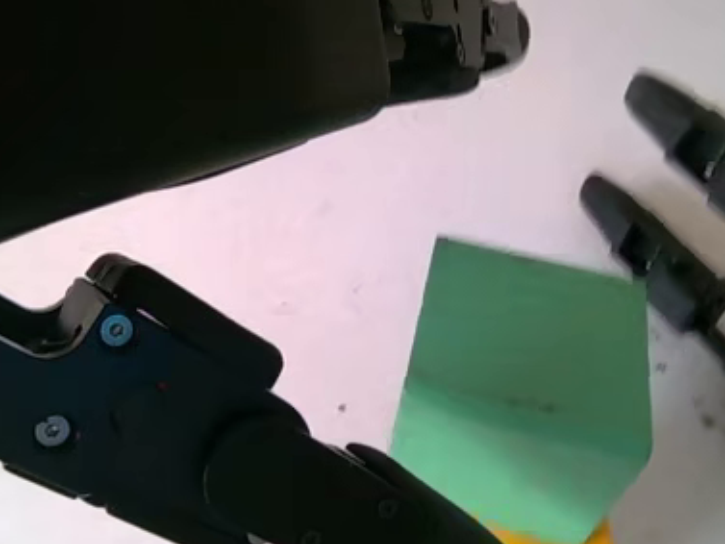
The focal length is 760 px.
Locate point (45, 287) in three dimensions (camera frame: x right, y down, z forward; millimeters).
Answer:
(-128, 6, 298)

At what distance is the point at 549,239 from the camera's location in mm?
335

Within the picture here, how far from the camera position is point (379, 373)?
289 mm

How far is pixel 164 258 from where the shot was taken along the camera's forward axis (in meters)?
0.310

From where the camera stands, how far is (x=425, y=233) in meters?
0.327

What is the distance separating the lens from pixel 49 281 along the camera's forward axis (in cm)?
30.0

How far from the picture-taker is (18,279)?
0.299 metres

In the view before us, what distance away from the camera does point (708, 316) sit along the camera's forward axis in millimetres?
296

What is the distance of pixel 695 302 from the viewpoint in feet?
0.956

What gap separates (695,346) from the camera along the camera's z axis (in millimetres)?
312
